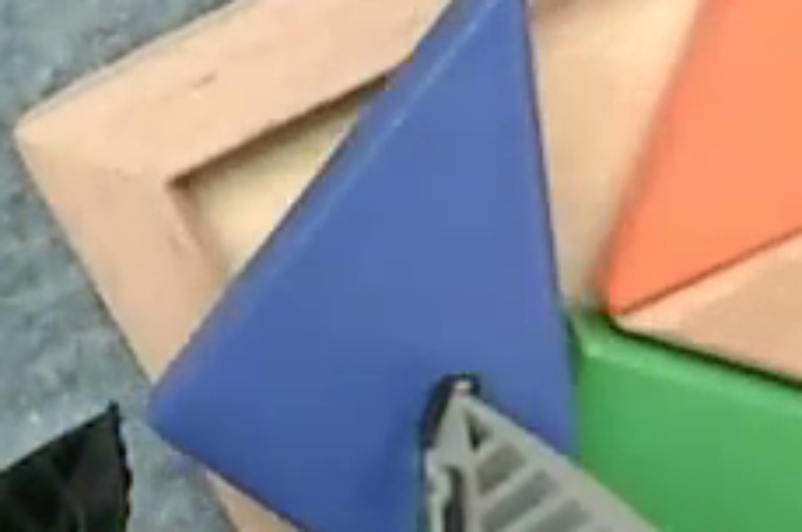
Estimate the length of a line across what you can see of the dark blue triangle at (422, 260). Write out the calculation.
Real size ~ 2.5 cm
Opposite edges: (316, 179), (569, 373)
Apparent size = sqrt((569 - 316)**2 + (373 - 179)**2) = 319 px
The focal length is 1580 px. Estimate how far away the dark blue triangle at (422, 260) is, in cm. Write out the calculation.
Distance from the camera = focal length * real size / apparent size = 1580 * 2.5 / 319 = 12.4 cm
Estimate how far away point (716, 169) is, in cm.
12.6
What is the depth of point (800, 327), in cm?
12.9
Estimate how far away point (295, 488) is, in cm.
12.7
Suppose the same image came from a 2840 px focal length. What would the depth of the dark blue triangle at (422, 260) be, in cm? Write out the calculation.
Distance from the camera = focal length * real size / apparent size = 2840 * 2.5 / 319 = 22.3 cm
